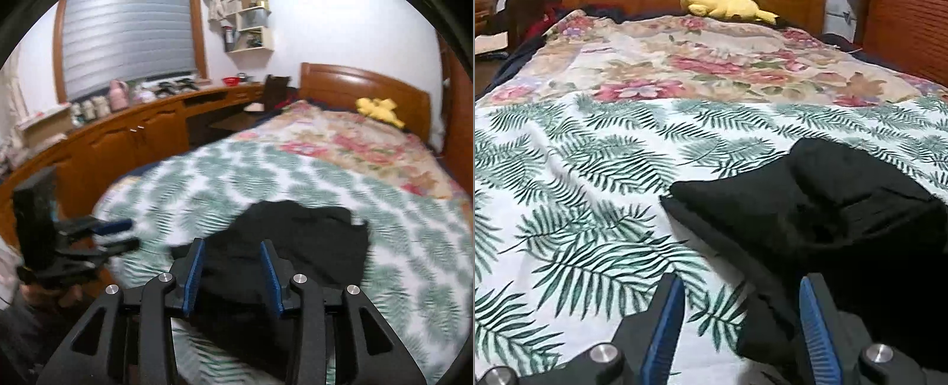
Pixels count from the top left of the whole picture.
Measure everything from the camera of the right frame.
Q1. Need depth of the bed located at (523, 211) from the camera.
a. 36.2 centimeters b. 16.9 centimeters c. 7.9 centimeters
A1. a

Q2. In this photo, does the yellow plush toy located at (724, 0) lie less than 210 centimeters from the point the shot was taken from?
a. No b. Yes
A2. b

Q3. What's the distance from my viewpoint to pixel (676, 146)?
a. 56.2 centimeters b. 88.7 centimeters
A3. a

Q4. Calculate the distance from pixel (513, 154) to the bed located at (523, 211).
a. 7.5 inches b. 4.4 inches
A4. a

